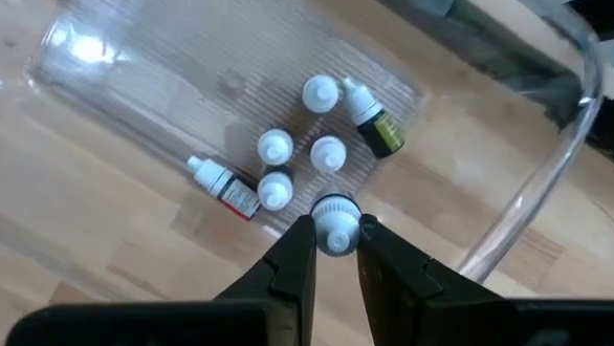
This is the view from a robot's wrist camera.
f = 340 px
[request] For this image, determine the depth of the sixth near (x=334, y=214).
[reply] about 104 mm
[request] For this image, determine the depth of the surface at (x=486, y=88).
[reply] about 200 mm
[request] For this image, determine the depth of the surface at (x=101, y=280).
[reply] about 219 mm
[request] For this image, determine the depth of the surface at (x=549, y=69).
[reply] about 185 mm
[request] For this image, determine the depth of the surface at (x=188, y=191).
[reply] about 208 mm
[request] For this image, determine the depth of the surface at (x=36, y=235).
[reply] about 212 mm
